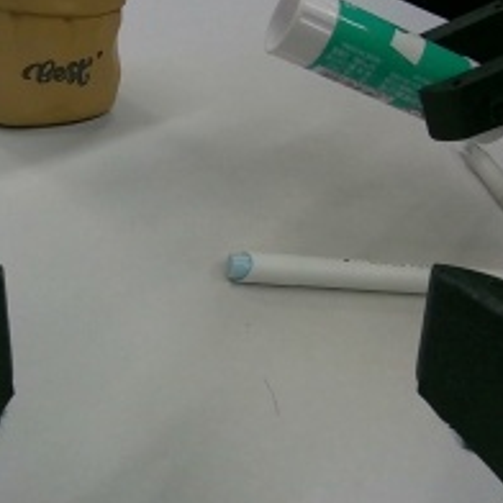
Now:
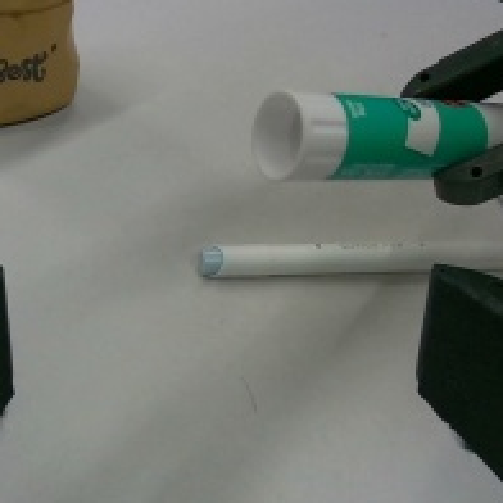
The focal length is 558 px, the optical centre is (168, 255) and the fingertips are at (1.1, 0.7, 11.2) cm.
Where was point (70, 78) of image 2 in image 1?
[111, 86]
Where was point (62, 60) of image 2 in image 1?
[106, 68]
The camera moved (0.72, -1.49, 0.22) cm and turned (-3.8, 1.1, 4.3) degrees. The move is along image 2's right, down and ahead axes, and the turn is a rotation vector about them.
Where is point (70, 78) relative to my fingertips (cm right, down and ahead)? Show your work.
In image 1: (111, 86)
Lens distortion: small
With the camera's turn undone = (111, 86) rotated by (3.8, -1.1, -4.3) degrees = (85, 50)
Parallax in y = 50 - 78 = -28 px
Pixels from centre = 50 - 255 = -205 px
Depth = (focal length * move down - pixels from centre * move ahead) / parallax = (558 * (-1.49) - (-205) * 0.22) / (-28) = (-831.42 - (-45.1)) / (-28) = -786.32 / (-28) = 28.1 cm
Right of the camera = (x - centre x) * depth / focal length = (70 - 168) * 28.1 / 558 = -4.9 cm
Down from the camera = (y - centre y) * depth / focal length = (78 - 255) * 28.1 / 558 = -8.9 cm
Offset = (right, down, depth) - fingertips = (-4.9, -8.9, 28.1) - (1.1, 0.7, 11.2) = (-6.0, -9.6, 16.9) cm
Between the fingers? no
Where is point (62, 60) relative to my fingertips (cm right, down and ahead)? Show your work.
In image 1: (106, 68)
Lens distortion: small
With the camera's turn undone = (106, 68) rotated by (3.8, -1.1, -4.3) degrees = (78, 31)
Parallax in y = 31 - 60 = -29 px
Pixels from centre = 31 - 255 = -224 px
Depth = (focal length * move down - pixels from centre * move ahead) / parallax = (558 * (-1.49) - (-224) * 0.22) / (-29) = (-831.42 - (-49.28)) / (-29) = -782.14 / (-29) = 27.0 cm
Right of the camera = (x - centre x) * depth / focal length = (62 - 168) * 27.0 / 558 = -5.1 cm
Down from the camera = (y - centre y) * depth / focal length = (60 - 255) * 27.0 / 558 = -9.4 cm
Offset = (right, down, depth) - fingertips = (-5.1, -9.4, 27.0) - (1.1, 0.7, 11.2) = (-6.2, -10.1, 15.8) cm
Between the fingers? no
